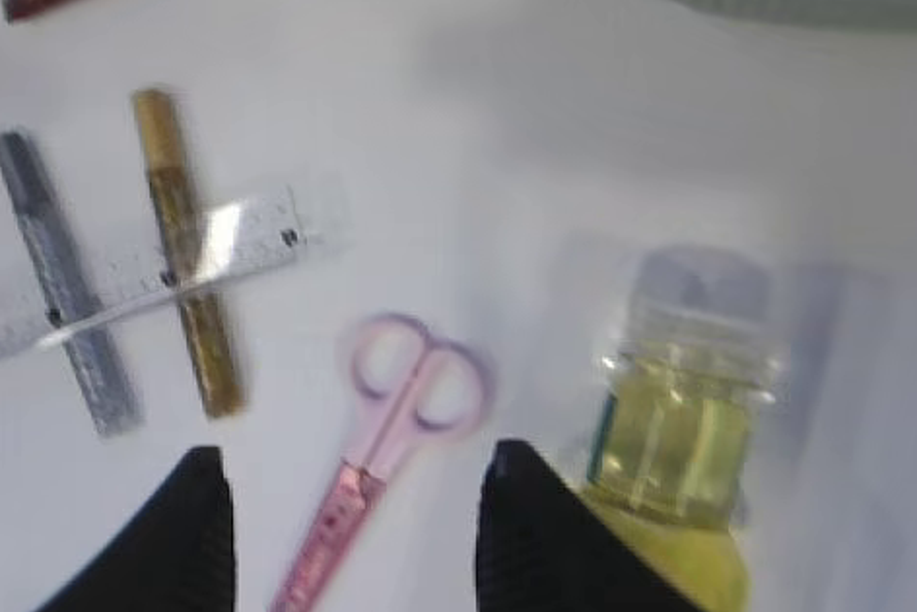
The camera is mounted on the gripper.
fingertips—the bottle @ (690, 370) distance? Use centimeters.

Distance is 17.0 centimeters.

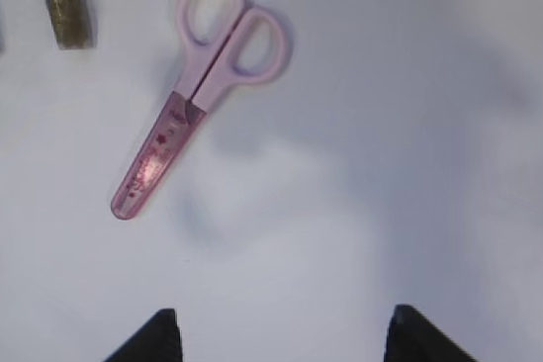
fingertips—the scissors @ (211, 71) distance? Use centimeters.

Distance is 14.6 centimeters.

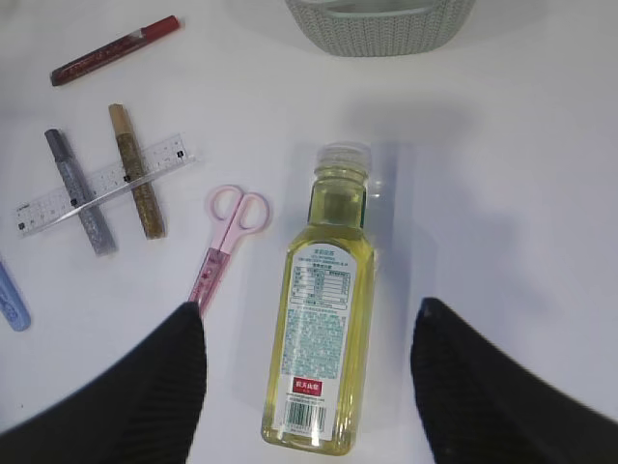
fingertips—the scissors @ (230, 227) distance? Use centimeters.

Distance is 27.1 centimeters.

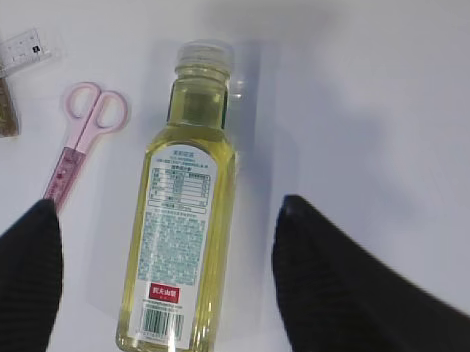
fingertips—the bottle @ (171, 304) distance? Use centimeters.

Distance is 19.2 centimeters.

